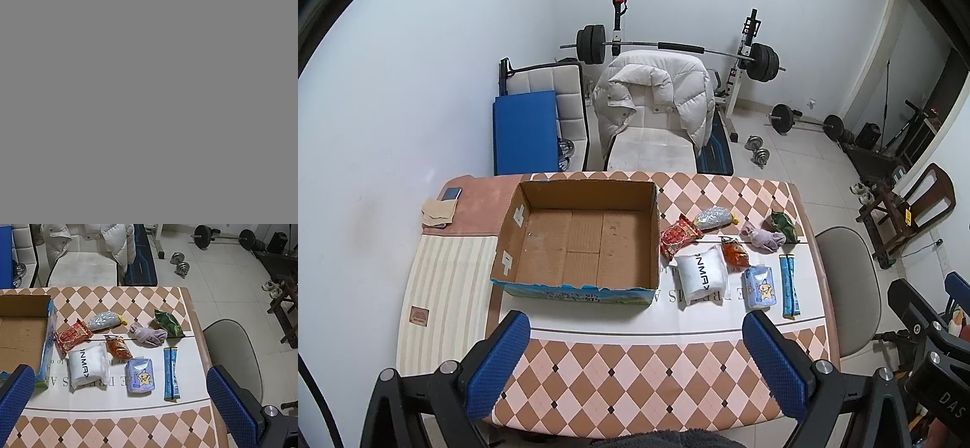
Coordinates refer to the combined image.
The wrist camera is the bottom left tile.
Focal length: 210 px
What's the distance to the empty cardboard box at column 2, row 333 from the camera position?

Estimated at 65.0 cm.

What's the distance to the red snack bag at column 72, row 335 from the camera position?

Estimated at 66.0 cm.

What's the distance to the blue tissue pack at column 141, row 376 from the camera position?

Estimated at 60.8 cm.

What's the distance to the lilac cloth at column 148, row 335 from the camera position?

Estimated at 69.1 cm.

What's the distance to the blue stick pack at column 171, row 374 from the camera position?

Estimated at 63.8 cm.

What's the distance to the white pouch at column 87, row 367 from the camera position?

Estimated at 59.0 cm.

